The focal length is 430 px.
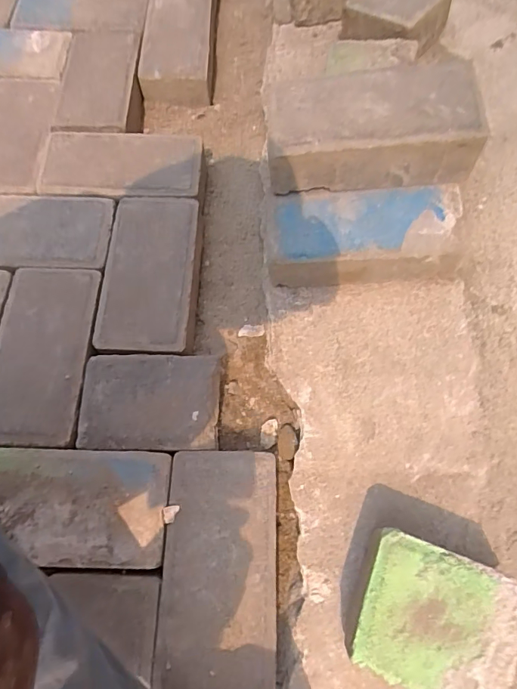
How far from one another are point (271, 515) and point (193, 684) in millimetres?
148

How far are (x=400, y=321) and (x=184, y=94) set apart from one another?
1.683 feet

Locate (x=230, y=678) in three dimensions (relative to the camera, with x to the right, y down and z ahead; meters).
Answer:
(-0.024, 0.280, 0.358)

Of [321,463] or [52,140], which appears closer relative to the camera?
[321,463]

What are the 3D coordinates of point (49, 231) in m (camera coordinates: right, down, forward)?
(-0.256, -0.138, 0.525)

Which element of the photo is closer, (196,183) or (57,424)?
(57,424)

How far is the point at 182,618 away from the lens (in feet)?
1.237

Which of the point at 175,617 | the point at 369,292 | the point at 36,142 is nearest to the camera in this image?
the point at 175,617

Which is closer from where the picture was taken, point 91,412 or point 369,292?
point 91,412

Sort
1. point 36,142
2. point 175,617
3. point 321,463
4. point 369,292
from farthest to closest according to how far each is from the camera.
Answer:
1. point 36,142
2. point 369,292
3. point 321,463
4. point 175,617

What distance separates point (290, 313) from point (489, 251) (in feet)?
0.819

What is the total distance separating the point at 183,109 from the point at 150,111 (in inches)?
2.07

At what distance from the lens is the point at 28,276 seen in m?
0.512

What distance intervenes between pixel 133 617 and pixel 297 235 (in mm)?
405

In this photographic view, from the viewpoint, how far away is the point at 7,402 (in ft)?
1.475

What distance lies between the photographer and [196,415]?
449 mm

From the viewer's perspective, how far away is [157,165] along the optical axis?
1.889 feet

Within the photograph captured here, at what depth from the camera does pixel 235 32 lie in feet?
2.748

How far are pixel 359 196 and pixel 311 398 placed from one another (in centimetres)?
23.4

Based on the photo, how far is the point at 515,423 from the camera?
0.433 m

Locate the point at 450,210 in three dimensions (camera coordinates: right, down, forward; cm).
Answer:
(20.8, -14.5, 46.5)

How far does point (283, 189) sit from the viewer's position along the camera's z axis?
479 mm

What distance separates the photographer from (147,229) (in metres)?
0.534
